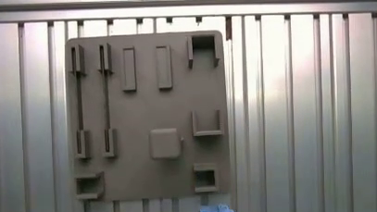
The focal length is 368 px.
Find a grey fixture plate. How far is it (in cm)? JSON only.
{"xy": [149, 117], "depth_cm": 48.3}
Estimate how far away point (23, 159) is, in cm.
49.2
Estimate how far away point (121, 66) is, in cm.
47.2
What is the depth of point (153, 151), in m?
0.35
